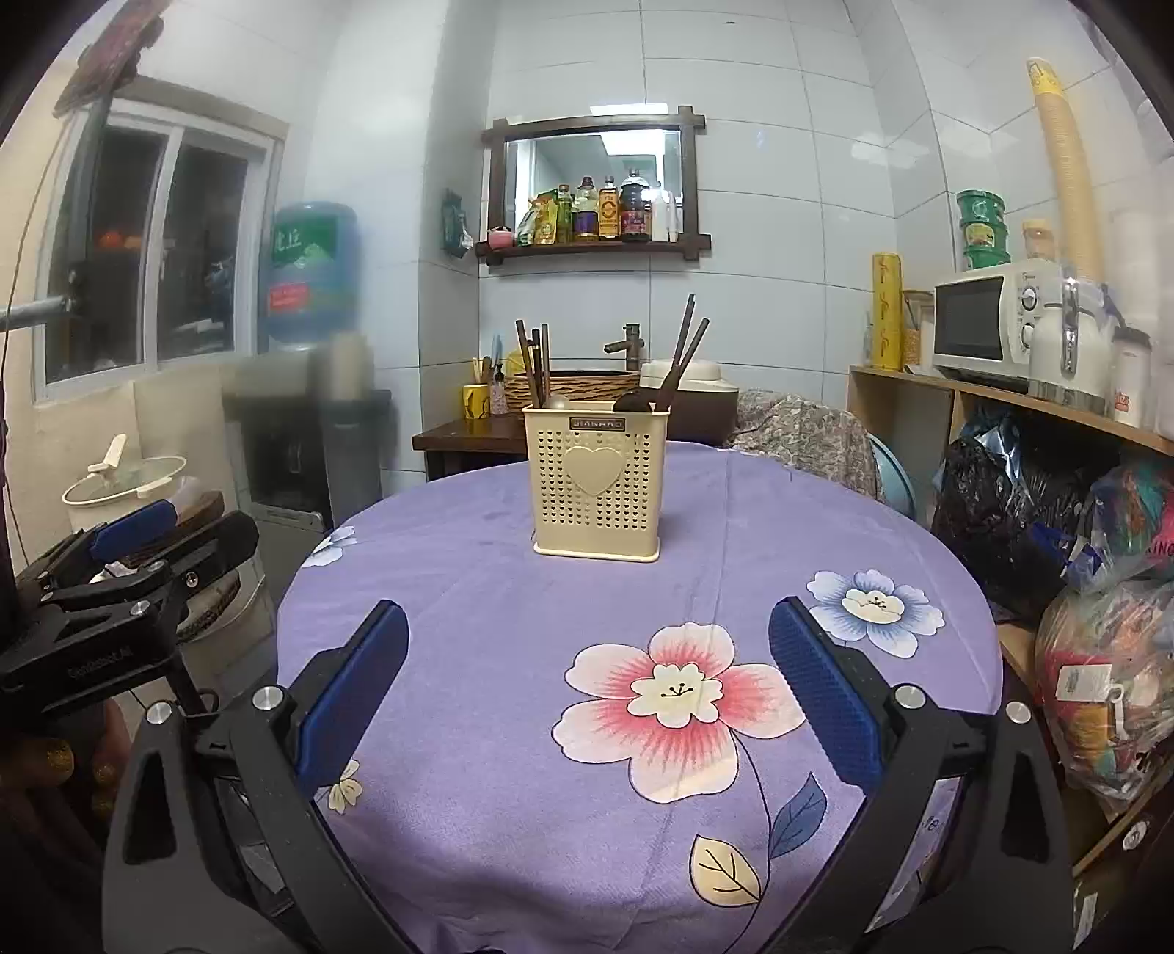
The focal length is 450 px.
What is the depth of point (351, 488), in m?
1.117
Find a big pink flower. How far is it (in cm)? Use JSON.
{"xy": [666, 707], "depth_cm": 25.9}
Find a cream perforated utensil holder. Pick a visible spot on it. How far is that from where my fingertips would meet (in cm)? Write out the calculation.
Where the fingertips would meet: pixel (592, 598), depth ≈ 12.9 cm
Cream perforated utensil holder: pixel (596, 461), depth ≈ 43.2 cm
Forward = object depth − fingertip depth = 43.2 − 12.9 = 30.3 cm
Right of the fingertips ≈ 0.7 cm
Down from the fingertips ≈ -4.8 cm
Total distance = √(forward² + right² + down²) = √(30.3² + 0.7² + (-4.8)²) = 30.7 cm
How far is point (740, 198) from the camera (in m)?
1.229
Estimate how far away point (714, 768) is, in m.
0.207
